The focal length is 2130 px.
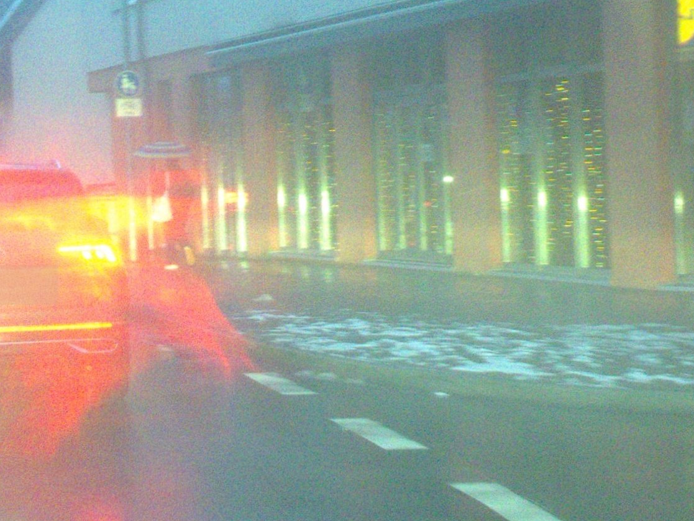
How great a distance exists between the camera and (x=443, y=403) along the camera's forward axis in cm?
1492

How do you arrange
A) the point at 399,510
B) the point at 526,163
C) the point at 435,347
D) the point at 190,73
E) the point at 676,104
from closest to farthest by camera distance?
the point at 435,347
the point at 676,104
the point at 526,163
the point at 399,510
the point at 190,73

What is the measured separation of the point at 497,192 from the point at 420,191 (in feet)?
9.65

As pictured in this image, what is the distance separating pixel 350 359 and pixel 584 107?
6947 millimetres

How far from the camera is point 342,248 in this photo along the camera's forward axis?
2965 centimetres

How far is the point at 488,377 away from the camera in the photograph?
14.8 m

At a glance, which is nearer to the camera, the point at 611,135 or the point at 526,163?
the point at 611,135

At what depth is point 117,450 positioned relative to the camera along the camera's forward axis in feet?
43.7

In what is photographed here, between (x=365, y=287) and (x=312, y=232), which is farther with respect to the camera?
(x=312, y=232)

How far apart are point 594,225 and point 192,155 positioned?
9.52 meters

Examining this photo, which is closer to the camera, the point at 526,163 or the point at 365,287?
the point at 526,163

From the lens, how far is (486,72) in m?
24.3

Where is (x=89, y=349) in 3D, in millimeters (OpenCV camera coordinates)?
(-1604, 549, 13322)

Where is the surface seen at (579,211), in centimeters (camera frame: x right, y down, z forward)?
(249, -52, 2268)

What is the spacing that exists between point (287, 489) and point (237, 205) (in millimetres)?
5243

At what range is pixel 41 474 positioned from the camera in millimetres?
13261

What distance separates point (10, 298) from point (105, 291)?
1.94 feet

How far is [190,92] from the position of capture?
33825mm

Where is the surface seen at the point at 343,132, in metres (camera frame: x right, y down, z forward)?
(-0.05, -1.76, 29.53)

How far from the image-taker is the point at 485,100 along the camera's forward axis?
2424 centimetres

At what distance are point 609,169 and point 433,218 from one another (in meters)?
4.53

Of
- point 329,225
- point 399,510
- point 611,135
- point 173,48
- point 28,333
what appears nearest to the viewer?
point 28,333

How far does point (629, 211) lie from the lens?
2102 cm
